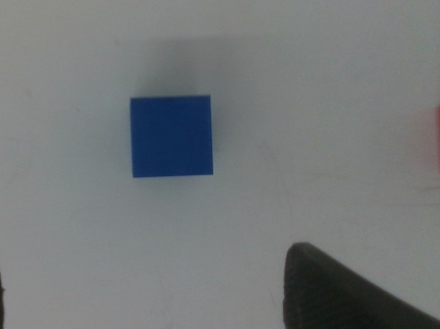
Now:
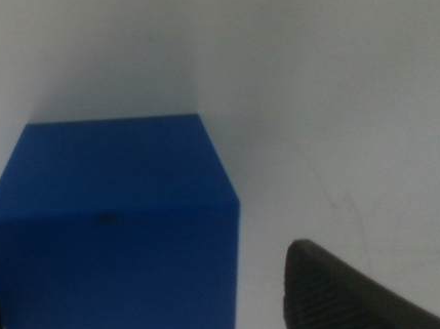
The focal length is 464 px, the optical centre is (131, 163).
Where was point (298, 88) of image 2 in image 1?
[236, 97]
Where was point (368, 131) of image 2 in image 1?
[269, 117]
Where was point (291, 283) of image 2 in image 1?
on the gripper
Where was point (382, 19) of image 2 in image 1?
[265, 71]
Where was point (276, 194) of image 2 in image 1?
[233, 145]
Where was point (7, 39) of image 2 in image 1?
[123, 75]
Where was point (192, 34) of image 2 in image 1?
[192, 75]
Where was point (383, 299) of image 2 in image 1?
on the gripper
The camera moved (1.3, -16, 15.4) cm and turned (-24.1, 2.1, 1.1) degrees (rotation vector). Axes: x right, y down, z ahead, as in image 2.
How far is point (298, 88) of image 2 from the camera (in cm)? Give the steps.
Same point in image 1: (236, 97)
Lens distortion: small
With the camera's turn undone = (236, 97) rotated by (24.1, -2.1, -1.1) degrees = (231, -130)
Disparity in y = -130 - 88 = -218 px
Pixels from centre = -130 - 163 = -293 px
Depth = (focal length × move down - pixels from centre × move ahead) / disparity = (464 × (-16) - (-293) × 15.4) / (-218) = (-7424 - (-4512.2)) / (-218) = -2911.8 / (-218) = 13.4 cm
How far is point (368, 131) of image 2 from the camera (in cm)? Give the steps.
Same point in image 1: (269, 117)
Lens distortion: small
With the camera's turn undone = (269, 117) rotated by (24.1, -2.1, -1.1) degrees = (266, -104)
Disparity in y = -104 - 131 = -235 px
Pixels from centre = -104 - 163 = -267 px
Depth = (focal length × move down - pixels from centre × move ahead) / disparity = (464 × (-16) - (-267) × 15.4) / (-235) = (-7424 - (-4111.8)) / (-235) = -3312.2 / (-235) = 14.1 cm
